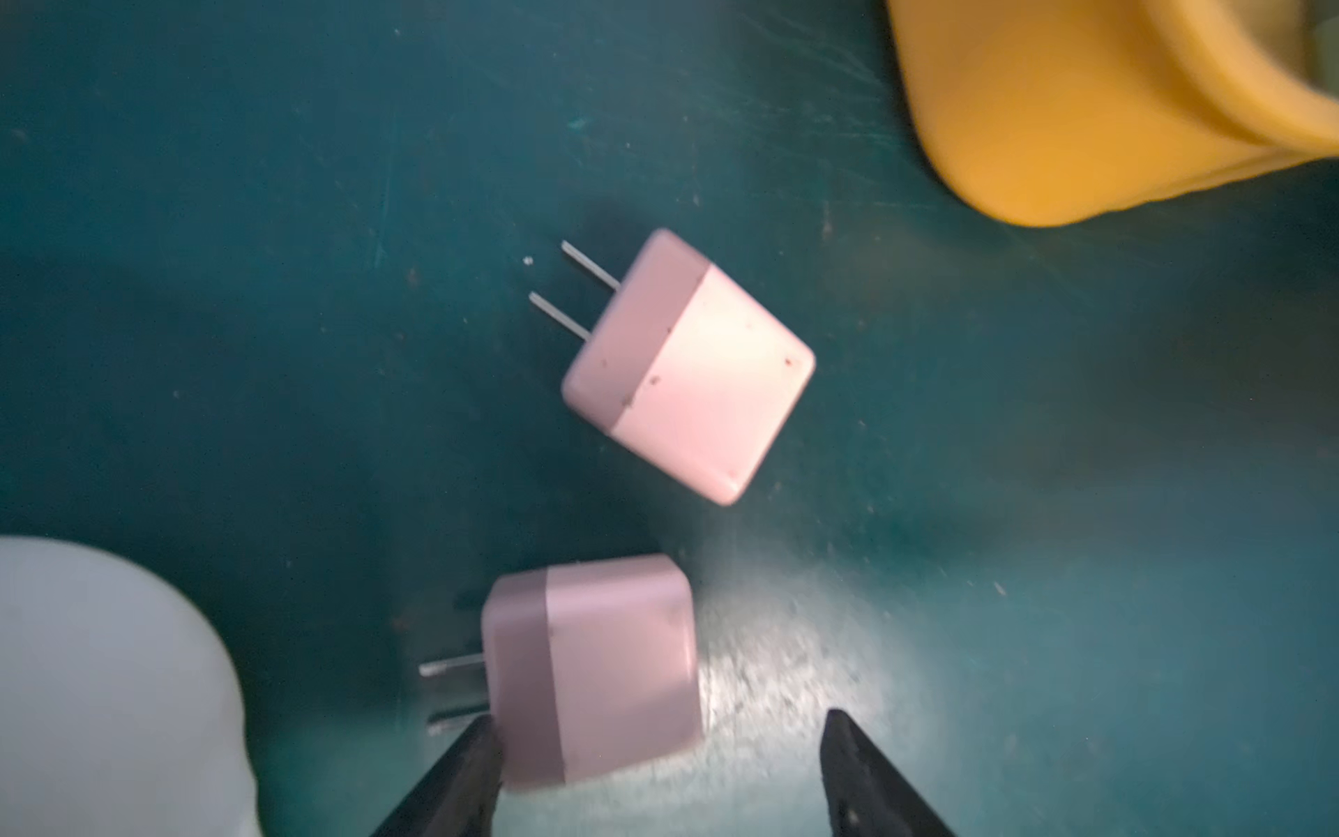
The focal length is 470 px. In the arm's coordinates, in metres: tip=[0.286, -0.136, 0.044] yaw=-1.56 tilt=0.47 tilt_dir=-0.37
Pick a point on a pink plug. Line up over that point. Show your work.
Pink plug: at (586, 670)
Going straight down, the gripper lands at: (657, 693)
Gap right in the image ≈ -0.015 m
Gap up in the image ≈ 0.006 m
Image right, in the arm's axes = (cos(yaw), sin(yaw)) = (cos(-1.56), sin(-1.56)) = (0.011, -1.000)
Image up, in the arm's axes = (-sin(yaw), cos(yaw)) = (1.000, 0.011)
Move = gap right × image right + gap up × image up = -0.015 × (0.011, -1.000) + 0.006 × (1.000, 0.011) = (0.006, 0.015) m
New position = tip + move = (0.286, -0.136) + (0.006, 0.015) = (0.292, -0.121) m
Length of the move = √(0.006² + 0.015²) = 0.016 m
Lined up before the move (within 0.02 m)? 0.016 < 0.02, so yes
